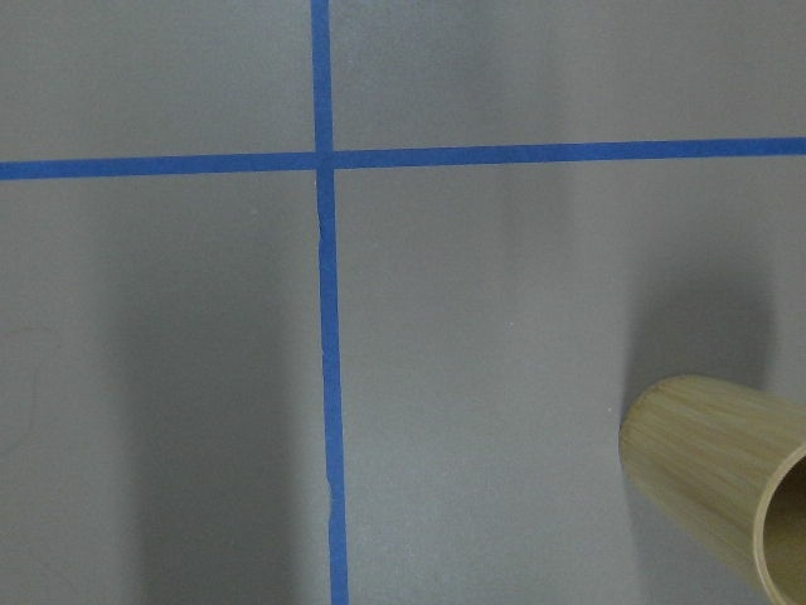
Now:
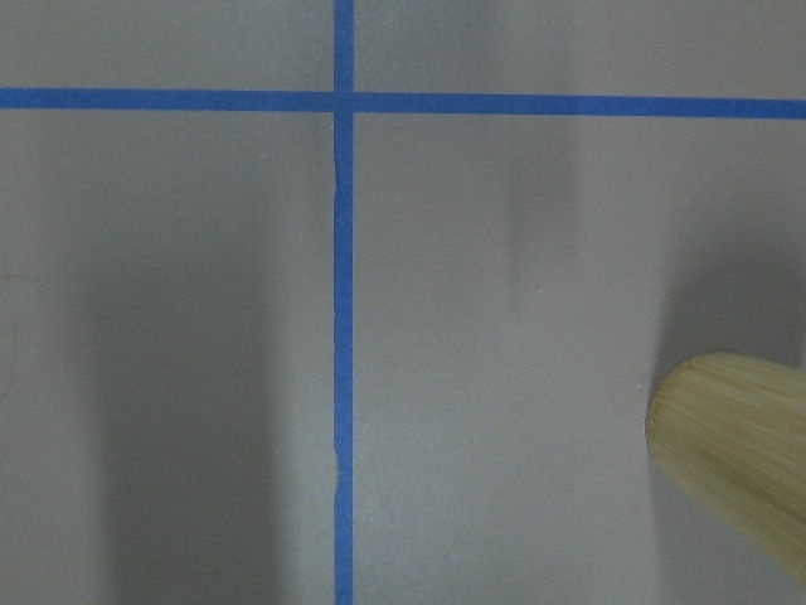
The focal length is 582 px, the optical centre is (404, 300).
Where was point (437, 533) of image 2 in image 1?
[426, 556]
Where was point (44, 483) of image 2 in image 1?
[62, 517]
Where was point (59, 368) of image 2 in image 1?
[74, 411]
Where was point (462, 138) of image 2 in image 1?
[433, 187]
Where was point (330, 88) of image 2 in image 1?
[312, 149]
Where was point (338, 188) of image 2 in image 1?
[322, 237]
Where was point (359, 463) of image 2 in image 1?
[350, 490]
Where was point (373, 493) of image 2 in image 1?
[364, 519]
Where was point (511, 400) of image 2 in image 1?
[490, 426]
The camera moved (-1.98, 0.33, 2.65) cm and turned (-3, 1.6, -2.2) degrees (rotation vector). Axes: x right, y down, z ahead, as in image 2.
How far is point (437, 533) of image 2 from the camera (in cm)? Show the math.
Match in image 1: (426, 556)
Lens distortion: small
Corrected for the turn = (426, 556) rotated by (3, -1.6, 2.2) degrees = (400, 521)
Parallax in x = 400 − 437 = -37 px
Pixels from centre = 400 − 404 = -4 px
Depth = (focal length × move right − pixels from centre × move ahead) / parallax = (582 × (-1.98) − (-4) × 2.65) / (-37) = (-1152.36 − (-10.6)) / (-37) = -1141.76 / (-37) = 30.9 cm
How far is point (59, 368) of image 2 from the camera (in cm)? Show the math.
Match in image 1: (74, 411)
Lens distortion: small
Corrected for the turn = (74, 411) rotated by (3, -1.6, 2.2) degrees = (51, 368)
Parallax in x = 51 − 59 = -8 px, too small to triangulate
Estimated depth ≈ 30.1 cm
